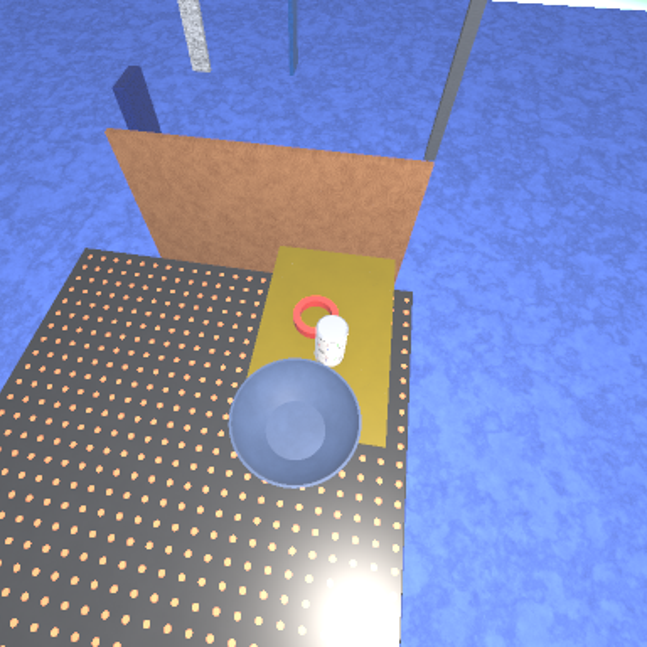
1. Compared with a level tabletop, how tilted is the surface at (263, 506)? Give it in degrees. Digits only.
0
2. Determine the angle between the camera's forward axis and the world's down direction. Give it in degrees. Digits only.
31
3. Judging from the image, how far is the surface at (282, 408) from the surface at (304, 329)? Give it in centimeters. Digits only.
19.0
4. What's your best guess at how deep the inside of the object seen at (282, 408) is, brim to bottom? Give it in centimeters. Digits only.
7.6
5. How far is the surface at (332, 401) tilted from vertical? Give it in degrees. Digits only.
45
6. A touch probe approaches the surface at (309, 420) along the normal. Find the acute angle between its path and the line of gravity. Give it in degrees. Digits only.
0
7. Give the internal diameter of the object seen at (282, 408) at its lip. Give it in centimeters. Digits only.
24.2
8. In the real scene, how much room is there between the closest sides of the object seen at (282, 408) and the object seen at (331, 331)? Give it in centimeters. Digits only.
3.2
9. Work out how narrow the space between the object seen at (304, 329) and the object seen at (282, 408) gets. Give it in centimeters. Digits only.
10.6
